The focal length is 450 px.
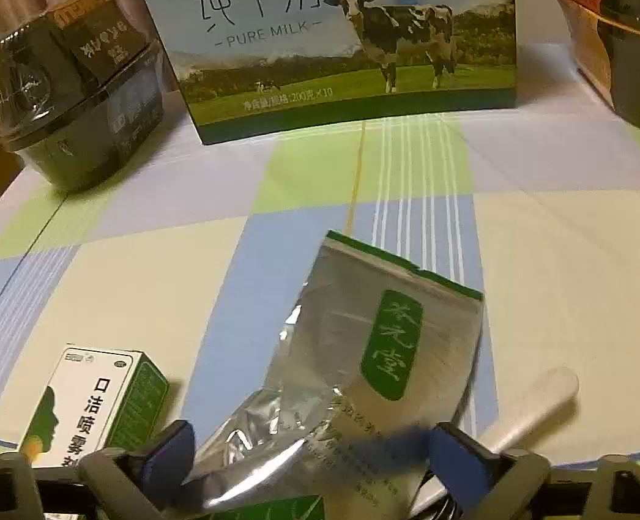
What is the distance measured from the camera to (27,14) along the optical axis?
0.968 metres

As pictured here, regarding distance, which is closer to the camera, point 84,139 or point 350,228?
point 350,228

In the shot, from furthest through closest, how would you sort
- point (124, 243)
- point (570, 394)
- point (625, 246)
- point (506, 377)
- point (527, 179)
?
point (124, 243), point (527, 179), point (625, 246), point (506, 377), point (570, 394)

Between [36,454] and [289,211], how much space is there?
19.9 centimetres

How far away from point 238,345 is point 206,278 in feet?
0.185

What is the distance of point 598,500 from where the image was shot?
0.201 ft

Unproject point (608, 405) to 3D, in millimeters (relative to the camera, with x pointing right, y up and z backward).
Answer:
(120, -56, -155)

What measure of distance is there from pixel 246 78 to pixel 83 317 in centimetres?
20.9

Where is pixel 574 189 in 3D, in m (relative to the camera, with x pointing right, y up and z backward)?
(0.155, 0.047, -0.249)

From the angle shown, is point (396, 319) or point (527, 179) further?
point (527, 179)

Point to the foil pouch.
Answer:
(362,338)

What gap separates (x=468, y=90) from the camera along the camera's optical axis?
319 millimetres

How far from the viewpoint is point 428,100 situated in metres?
0.330

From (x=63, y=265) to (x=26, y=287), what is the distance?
38 mm

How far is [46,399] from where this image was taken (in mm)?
181

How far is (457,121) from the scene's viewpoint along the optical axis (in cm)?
32.4

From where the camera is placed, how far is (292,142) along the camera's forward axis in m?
0.347

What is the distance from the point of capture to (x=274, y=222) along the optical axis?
11.02 inches
